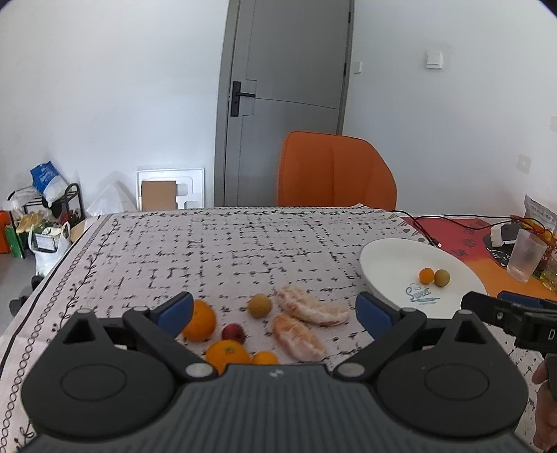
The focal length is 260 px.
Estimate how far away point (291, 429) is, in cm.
4.1
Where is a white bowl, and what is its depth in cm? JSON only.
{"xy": [391, 263], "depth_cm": 37.3}
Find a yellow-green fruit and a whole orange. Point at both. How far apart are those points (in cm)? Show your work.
Yellow-green fruit: at (260, 305), depth ≈ 27.0 cm
Whole orange: at (200, 329), depth ≈ 22.3 cm
Difference across the image ≈ 5.5 cm
Depth difference = 27.0 − 22.3 = 4.7 cm
Distance = √(difference across the image² + depth difference²) = √(5.5² + 4.7²) = 7.2 cm
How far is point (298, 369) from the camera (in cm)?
6.0
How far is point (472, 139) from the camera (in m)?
0.75
